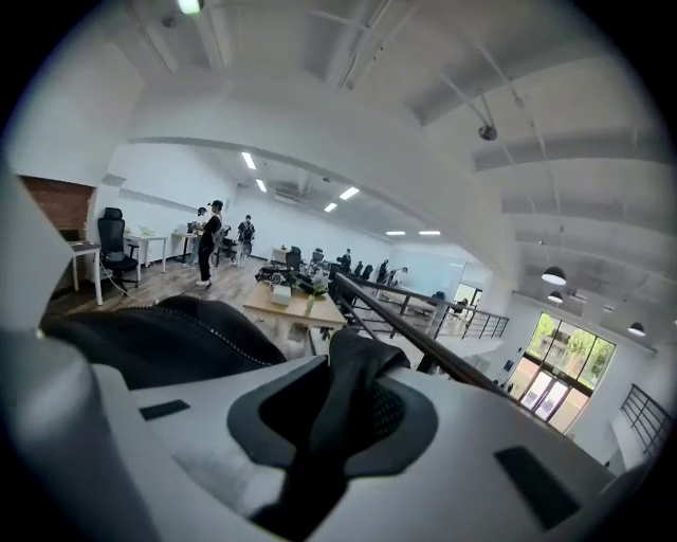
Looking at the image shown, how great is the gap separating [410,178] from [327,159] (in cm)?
119.9

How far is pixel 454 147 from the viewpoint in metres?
1.883

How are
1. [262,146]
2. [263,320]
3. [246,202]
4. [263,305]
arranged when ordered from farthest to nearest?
[246,202] → [263,320] → [262,146] → [263,305]

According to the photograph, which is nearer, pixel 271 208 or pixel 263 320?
pixel 263 320

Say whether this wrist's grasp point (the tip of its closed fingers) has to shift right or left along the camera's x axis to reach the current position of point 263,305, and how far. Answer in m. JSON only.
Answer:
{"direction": "left", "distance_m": 0.549}

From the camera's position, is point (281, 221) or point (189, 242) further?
point (281, 221)

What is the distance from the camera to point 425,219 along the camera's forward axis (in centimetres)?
222.3

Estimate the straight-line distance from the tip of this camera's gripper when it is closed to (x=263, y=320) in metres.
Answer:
2.393

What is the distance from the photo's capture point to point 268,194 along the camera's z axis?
5.092 meters

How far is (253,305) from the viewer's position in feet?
3.499

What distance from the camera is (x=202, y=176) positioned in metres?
3.149

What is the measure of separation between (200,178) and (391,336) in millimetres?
5928

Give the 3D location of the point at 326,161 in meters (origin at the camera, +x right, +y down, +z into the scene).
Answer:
(-0.134, -1.318, 1.615)

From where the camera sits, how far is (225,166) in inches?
151.97

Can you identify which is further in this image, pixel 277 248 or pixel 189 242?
pixel 277 248

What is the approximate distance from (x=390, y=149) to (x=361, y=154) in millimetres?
454

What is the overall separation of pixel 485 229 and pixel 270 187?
6.388m

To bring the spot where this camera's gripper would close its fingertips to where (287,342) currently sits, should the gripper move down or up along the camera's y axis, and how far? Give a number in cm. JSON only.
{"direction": "down", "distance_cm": 78.4}

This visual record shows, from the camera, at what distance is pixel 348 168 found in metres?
1.710

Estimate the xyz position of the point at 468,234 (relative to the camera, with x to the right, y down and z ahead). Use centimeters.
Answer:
(250.6, -79.6, 253.9)

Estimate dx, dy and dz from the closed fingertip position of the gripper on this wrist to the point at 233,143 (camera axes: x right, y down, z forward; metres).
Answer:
(-1.141, -1.506, 1.164)

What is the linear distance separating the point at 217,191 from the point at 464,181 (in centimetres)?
649.8

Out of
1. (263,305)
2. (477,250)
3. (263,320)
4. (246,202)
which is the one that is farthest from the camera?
(246,202)

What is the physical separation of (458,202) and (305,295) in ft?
9.661

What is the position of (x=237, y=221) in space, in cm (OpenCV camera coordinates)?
(-361.5, -194.4, 506.1)

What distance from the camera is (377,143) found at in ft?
5.496

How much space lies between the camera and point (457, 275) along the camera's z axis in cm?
428.4
